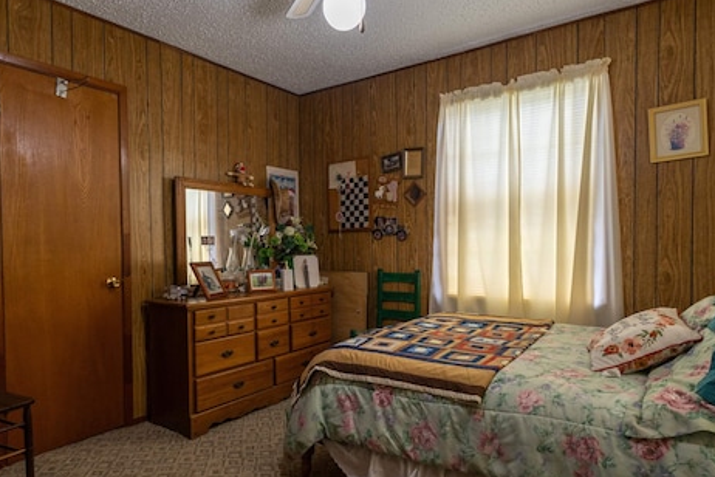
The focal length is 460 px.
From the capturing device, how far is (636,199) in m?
2.96

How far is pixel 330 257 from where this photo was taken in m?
4.23

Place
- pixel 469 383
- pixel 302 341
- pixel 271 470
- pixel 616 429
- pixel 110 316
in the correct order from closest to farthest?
pixel 616 429
pixel 469 383
pixel 271 470
pixel 110 316
pixel 302 341

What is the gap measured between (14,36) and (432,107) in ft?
9.05

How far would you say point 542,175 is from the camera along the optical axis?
3.21 metres

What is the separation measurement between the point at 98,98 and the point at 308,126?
1.92 metres

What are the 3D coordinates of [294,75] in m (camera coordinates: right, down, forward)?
(-0.54, -1.37, 3.89)

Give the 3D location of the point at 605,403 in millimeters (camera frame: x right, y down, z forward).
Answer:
(819, 549, 1562)

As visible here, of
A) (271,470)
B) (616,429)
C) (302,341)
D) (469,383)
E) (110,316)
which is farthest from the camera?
(302,341)

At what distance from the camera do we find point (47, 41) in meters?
2.60

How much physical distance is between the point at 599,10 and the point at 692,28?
0.51 meters

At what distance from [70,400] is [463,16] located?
339 centimetres

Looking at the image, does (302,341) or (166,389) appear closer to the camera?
(166,389)

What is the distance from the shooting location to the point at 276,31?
3.09 metres

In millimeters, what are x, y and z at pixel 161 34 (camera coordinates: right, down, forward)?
(-1330, -1373, 3083)

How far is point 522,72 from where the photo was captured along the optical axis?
10.9ft

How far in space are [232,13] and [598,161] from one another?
96.5 inches

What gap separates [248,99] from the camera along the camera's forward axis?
12.8 feet

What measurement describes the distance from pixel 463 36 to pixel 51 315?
10.5ft

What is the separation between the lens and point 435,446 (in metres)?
1.80

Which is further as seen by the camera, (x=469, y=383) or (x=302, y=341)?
(x=302, y=341)

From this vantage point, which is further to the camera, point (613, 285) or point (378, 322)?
point (378, 322)

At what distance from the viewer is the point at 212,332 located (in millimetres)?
2901
